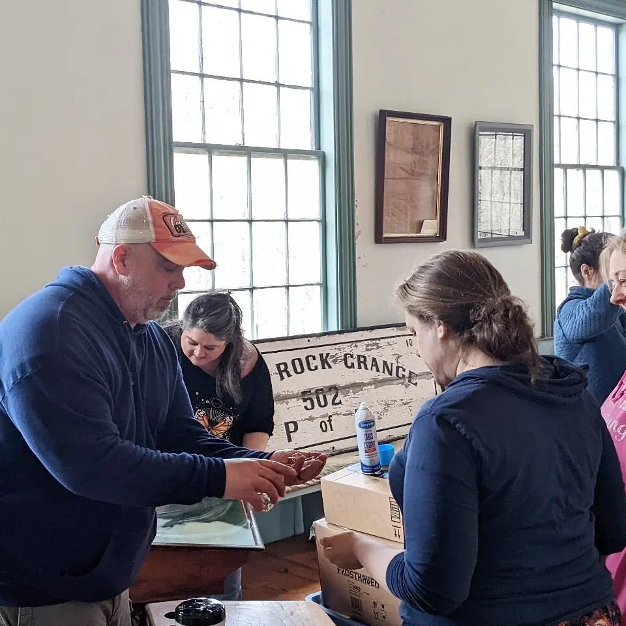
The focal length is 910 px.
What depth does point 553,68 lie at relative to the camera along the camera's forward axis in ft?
23.6

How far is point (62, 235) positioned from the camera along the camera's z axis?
4.28 meters

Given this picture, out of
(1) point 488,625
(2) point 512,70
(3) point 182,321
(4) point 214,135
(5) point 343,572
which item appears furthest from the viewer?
(2) point 512,70

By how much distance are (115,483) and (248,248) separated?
3370 mm

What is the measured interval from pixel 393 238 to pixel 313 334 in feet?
3.29

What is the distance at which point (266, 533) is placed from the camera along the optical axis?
5204 millimetres

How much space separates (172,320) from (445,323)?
2.46 meters

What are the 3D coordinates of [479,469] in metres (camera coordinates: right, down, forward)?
(0.30, 0.28, 1.63)

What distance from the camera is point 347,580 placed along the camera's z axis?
3029 millimetres

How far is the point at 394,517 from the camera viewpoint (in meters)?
2.91

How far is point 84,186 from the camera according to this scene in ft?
14.2

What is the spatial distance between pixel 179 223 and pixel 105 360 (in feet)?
1.26

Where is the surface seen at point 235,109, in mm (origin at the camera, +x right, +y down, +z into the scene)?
(-436, -1150, 5136)

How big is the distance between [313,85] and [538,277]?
2545mm

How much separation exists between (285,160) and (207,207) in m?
0.65

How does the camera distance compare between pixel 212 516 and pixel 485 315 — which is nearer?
pixel 485 315

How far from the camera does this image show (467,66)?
6.26 m

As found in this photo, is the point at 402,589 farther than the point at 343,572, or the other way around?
the point at 343,572

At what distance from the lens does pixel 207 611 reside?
1882 millimetres

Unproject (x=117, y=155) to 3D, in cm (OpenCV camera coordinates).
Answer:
(-95, -77, 447)

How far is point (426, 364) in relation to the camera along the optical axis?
184 cm

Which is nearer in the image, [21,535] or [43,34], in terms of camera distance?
[21,535]

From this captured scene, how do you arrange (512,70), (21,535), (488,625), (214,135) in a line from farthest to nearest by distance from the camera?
(512,70) → (214,135) → (21,535) → (488,625)
